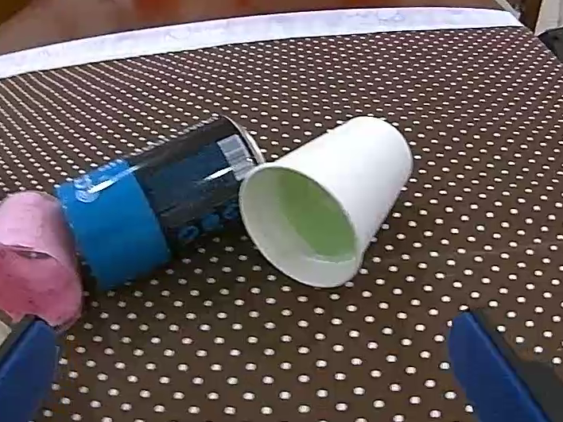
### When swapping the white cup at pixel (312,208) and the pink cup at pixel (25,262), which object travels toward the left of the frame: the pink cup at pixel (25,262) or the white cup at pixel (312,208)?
the white cup

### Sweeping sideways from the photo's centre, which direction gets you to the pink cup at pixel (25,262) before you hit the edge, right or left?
left

